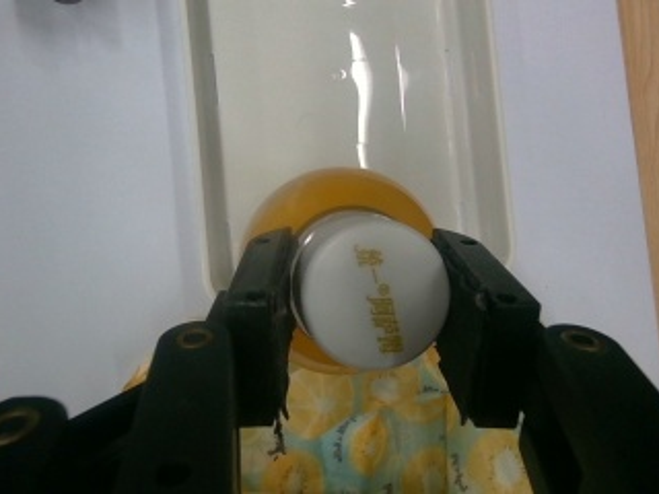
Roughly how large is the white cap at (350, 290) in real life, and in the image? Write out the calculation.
Actual span ≈ 3.1 cm
Endpoints: (293, 290), (447, 290)
Apparent span = 447 - 293 = 154 px
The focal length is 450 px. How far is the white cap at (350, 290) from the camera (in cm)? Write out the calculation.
Distance from the camera = focal length · actual span / apparent span = 450 · 3.1 / 154 = 9.1 cm
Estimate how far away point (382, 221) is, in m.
0.091
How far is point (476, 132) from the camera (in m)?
0.323
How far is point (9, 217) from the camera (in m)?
0.282
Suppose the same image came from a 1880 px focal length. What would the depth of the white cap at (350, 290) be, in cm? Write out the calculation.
Distance from the camera = focal length · actual span / apparent span = 1880 · 3.1 / 154 = 37.8 cm
